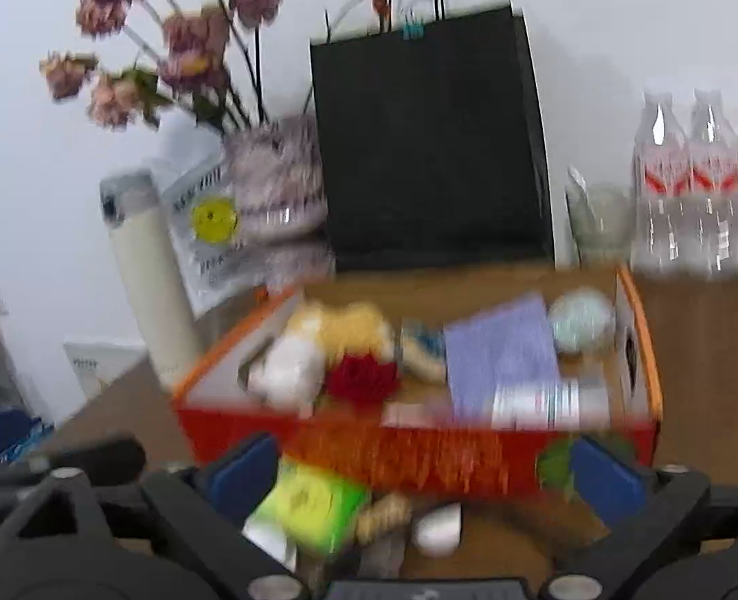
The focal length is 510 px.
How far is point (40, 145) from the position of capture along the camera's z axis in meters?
0.966

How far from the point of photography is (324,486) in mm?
305

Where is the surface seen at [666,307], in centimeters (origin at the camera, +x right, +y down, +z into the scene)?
(31.0, 0.6, 47.2)

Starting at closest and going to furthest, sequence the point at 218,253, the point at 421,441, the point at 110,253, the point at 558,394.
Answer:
the point at 421,441
the point at 558,394
the point at 218,253
the point at 110,253

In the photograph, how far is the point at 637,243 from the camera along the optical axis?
54.7 cm

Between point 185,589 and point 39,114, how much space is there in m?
1.232

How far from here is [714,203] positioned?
469 mm

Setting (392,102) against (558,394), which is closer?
(558,394)

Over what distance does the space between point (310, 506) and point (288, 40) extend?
1.982ft

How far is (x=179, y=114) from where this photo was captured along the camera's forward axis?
77.2 cm

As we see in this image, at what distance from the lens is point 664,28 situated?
1.483 ft

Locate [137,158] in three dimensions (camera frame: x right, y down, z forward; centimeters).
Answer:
(-42.9, -25.9, 84.9)

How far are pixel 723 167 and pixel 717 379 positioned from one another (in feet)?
0.846

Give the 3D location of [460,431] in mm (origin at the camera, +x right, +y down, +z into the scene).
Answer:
(49, 72, 268)

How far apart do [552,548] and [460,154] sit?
1.307 feet

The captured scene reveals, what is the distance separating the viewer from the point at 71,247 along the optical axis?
104.9 centimetres

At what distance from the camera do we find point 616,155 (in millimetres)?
544

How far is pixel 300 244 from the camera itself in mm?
659

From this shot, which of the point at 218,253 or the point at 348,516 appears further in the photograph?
the point at 218,253

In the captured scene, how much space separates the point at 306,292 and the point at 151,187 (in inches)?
7.67

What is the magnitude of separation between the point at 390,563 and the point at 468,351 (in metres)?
0.218

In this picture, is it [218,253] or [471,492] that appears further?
[218,253]

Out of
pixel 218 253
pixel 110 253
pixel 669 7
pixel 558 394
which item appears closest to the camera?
pixel 558 394
